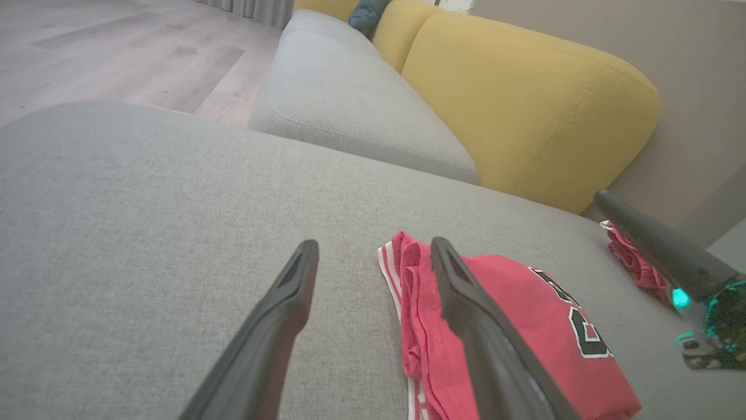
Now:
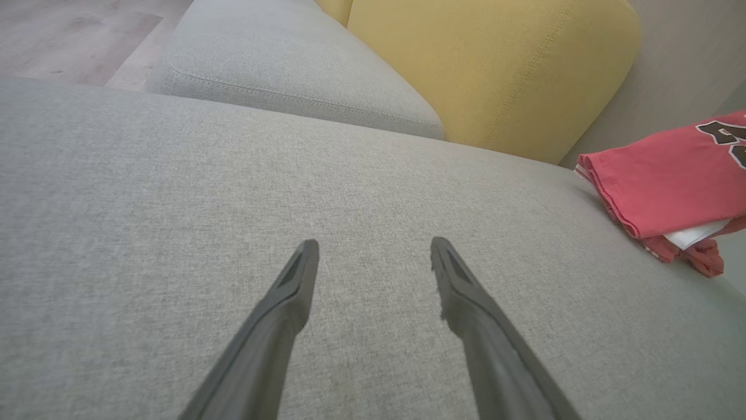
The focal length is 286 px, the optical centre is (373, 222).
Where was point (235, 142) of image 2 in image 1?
[332, 177]
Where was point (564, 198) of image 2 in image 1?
[566, 241]
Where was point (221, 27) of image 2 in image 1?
[308, 79]
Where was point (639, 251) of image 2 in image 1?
[624, 290]
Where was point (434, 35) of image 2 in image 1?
[477, 92]
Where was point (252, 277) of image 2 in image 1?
[349, 256]
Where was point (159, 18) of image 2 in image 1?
[242, 52]
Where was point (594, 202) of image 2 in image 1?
[597, 247]
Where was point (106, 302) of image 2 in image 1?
[285, 256]
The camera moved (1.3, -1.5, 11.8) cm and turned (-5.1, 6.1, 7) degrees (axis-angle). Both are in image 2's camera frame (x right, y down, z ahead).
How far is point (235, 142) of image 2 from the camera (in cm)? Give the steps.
Match in image 1: (332, 177)
Lens distortion: small
Corrected for the turn = (332, 177) rotated by (5.1, -6.1, -7) degrees = (292, 157)
Parallax in x = 292 − 235 = 57 px
Pixels from centre = 292 − 373 = -81 px
Depth = (focal length × move right − pixels from centre × move ahead) ÷ parallax = (286 × 1.3 − (-81) × 11.8) ÷ 57 = (371.8 − (-955.8)) ÷ 57 = 1327.6 ÷ 57 = 23.3 cm
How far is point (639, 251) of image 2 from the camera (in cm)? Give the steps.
Match in image 1: (624, 290)
Lens distortion: too large to triangulate
Depth ≈ 32.4 cm
